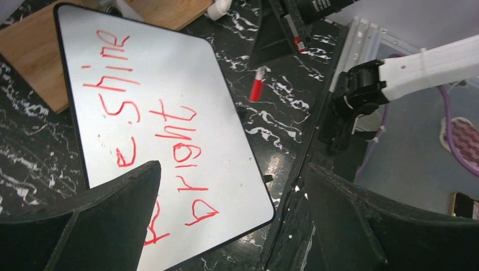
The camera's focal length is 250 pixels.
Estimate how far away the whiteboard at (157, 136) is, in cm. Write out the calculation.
Actual span ≈ 40.9 cm
Opposite edges: (111, 16), (203, 252)
Apparent span = √((203 − 111)² + (252 − 16)²) = 253 px
Depth = focal length × actual span / apparent span = 250 × 40.9 / 253 = 40.4 cm
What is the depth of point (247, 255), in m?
0.463
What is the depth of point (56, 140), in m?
0.470
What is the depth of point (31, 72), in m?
0.488
